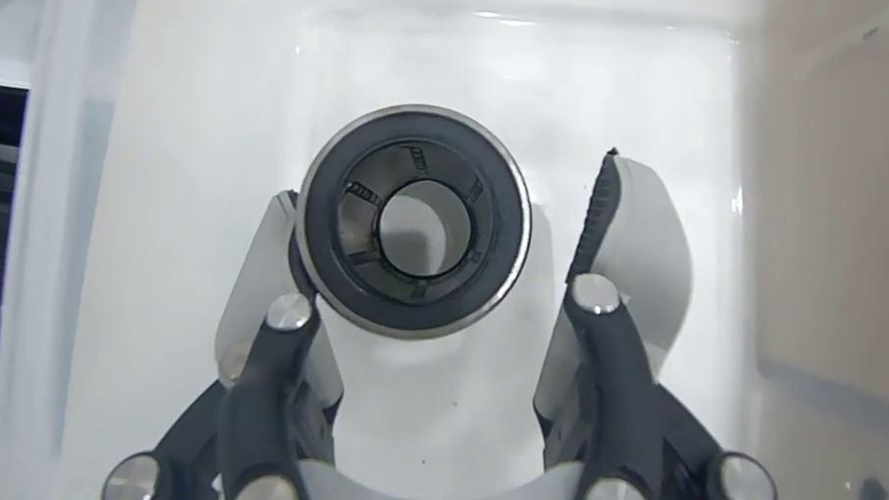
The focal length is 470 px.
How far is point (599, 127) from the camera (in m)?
0.18
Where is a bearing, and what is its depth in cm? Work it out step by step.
Pixel: (331, 226)
Opposite edges: (361, 117), (465, 326)
Size in the image = sqrt((465 - 361)**2 + (326 - 117)**2) = 233 px
Physical size ~ 5.0 cm
Distance = focal length * physical size / size in the image = 470 * 5.0 / 233 = 10.1 cm
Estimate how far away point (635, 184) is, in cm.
10.5
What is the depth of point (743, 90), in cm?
17.5
